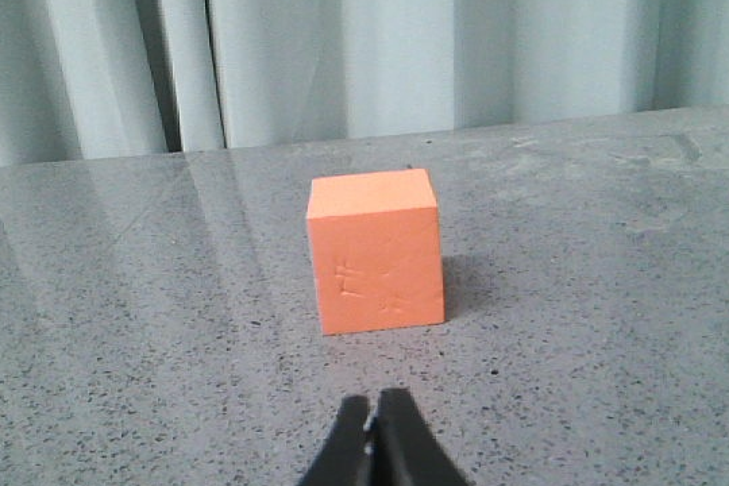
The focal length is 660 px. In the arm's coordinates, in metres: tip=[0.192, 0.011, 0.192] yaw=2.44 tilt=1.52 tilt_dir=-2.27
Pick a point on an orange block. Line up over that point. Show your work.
Orange block: at (373, 222)
Going straight down, the gripper lands: below the image
Gap right in the image ~ -0.007 m
Gap up in the image ~ 0.185 m
Image right, in the arm's axes = (cos(yaw), sin(yaw)) = (cos(2.44), sin(2.44)) = (-0.764, 0.645)
Image up, in the arm's axes = (-sin(yaw), cos(yaw)) = (-0.645, -0.764)
Move = gap right * image right + gap up * image up = -0.007 * (-0.764, 0.645) + 0.185 * (-0.645, -0.764) = (-0.114, -0.146) m
Goal = tip + move = (0.192, 0.011) + (-0.114, -0.146) = (0.078, -0.135) m
Length of the move = sqrt((-0.114)**2 + (-0.146)**2) = 0.185 m
Lined up already (within 0.02 m)? 0.185 >= 0.02, so no
